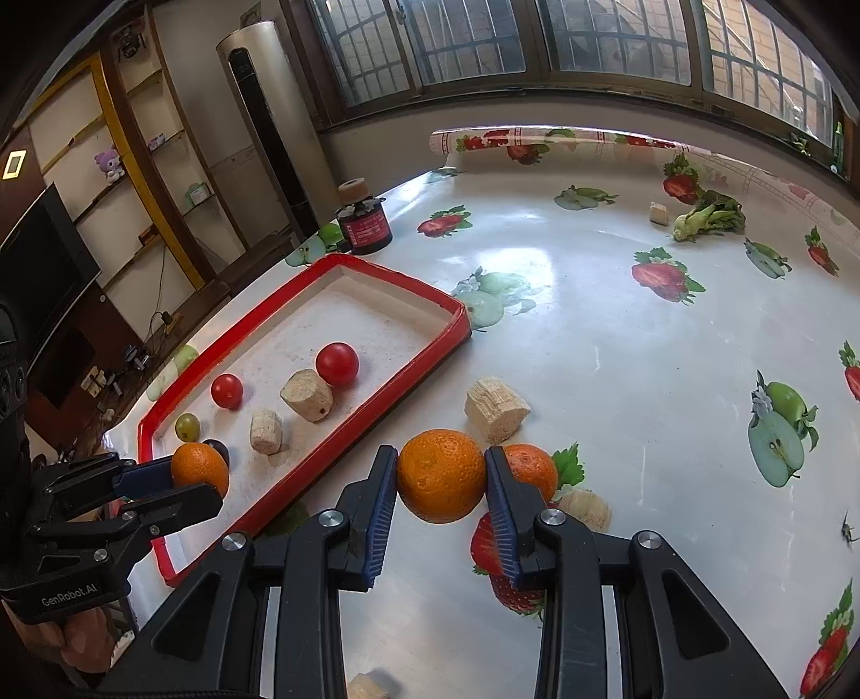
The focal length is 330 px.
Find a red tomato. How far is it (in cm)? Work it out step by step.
Position in the image: (336, 360)
Opposite edges: (322, 348), (353, 380)
Size in pixels = √((353 - 322)² + (380 - 348)²) = 45 px
Physical size ≈ 3.3 cm
Distance = focal length · physical size / size in pixels = 330 · 3.3 / 45 = 24.2 cm
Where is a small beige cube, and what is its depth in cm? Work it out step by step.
Position in the image: (494, 408)
Opposite edges: (471, 386), (515, 431)
Size in pixels = √((515 - 471)² + (431 - 386)²) = 63 px
Physical size ≈ 3.7 cm
Distance = focal length · physical size / size in pixels = 330 · 3.7 / 63 = 19.4 cm
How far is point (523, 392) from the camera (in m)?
0.209
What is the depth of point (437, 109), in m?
1.159
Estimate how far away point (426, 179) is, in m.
0.511
